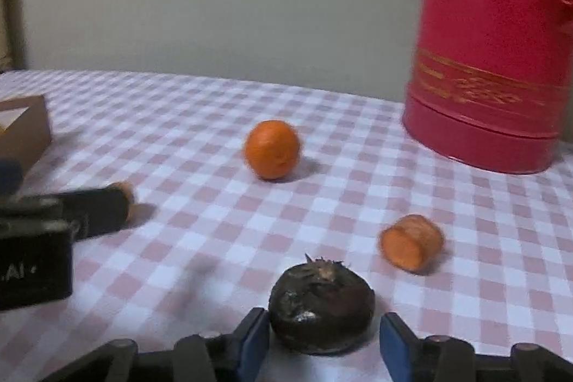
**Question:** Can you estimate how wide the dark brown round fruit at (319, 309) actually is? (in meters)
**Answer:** about 0.038 meters

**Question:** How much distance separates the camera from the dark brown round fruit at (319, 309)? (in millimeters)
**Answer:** about 130 millimeters

